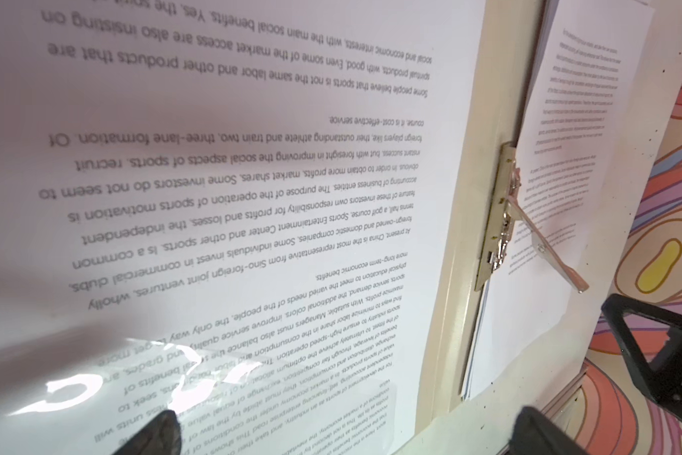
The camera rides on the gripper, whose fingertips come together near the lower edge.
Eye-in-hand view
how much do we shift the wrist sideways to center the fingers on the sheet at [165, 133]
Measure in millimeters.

51mm to the left, more or less.

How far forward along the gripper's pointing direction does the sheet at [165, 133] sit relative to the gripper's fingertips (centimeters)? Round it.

Approximately 4cm.

